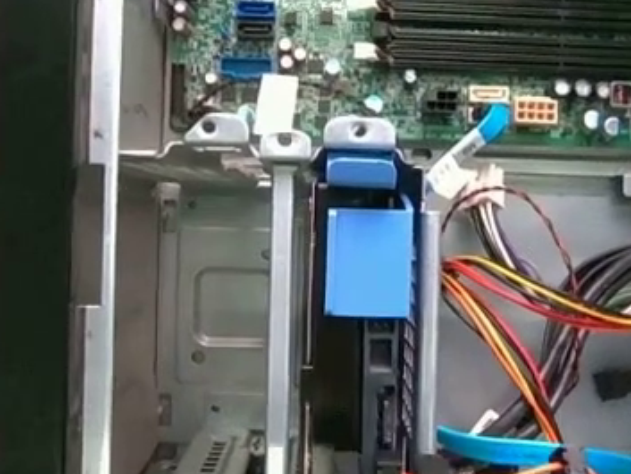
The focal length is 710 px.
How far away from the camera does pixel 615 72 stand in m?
0.30

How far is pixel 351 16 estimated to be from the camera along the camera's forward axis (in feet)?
1.02

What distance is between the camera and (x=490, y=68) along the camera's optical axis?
307 mm

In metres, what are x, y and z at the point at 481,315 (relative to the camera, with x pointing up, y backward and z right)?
(-0.030, -0.265, 0.063)

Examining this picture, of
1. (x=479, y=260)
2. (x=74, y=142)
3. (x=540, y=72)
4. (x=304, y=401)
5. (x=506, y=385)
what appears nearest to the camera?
(x=74, y=142)

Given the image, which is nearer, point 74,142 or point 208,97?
point 74,142

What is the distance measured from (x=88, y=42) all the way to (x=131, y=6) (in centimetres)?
11.4

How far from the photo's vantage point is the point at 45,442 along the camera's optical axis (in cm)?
15.9

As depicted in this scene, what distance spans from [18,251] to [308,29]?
0.628 feet

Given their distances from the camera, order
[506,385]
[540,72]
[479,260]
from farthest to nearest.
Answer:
1. [506,385]
2. [540,72]
3. [479,260]

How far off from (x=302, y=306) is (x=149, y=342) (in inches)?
5.92

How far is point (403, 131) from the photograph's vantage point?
314 mm

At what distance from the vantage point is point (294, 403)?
18.0 centimetres

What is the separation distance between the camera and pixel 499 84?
1.020ft

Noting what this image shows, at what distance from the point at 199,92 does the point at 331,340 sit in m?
0.17

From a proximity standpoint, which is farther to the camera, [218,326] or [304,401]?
[218,326]

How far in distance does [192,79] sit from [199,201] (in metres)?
0.06

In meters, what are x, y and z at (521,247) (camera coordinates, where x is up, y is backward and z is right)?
(-0.005, -0.325, 0.096)

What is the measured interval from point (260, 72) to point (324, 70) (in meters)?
0.03

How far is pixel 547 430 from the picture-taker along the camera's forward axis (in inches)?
10.03

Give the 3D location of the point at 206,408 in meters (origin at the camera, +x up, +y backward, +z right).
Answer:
(-0.079, -0.331, -0.050)

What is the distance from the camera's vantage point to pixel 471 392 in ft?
1.08

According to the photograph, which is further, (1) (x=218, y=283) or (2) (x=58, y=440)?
(1) (x=218, y=283)
